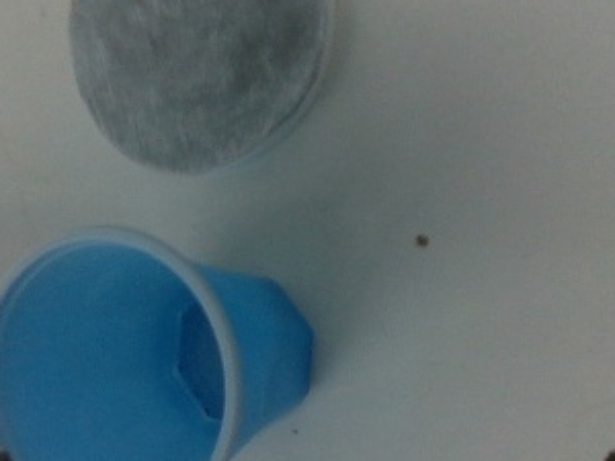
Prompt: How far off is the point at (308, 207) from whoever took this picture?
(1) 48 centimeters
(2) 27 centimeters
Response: 2

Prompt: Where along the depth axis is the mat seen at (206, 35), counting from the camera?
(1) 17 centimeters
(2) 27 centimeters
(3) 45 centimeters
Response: 2

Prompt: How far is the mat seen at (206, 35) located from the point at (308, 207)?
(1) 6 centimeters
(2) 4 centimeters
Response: 1

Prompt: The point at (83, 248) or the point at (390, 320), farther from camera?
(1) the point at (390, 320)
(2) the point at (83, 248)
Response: 1

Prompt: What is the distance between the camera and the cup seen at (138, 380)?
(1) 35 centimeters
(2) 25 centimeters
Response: 2

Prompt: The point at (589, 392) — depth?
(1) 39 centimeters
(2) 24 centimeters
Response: 2

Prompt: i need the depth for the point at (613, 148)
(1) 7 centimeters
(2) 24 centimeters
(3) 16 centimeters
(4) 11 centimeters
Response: 2

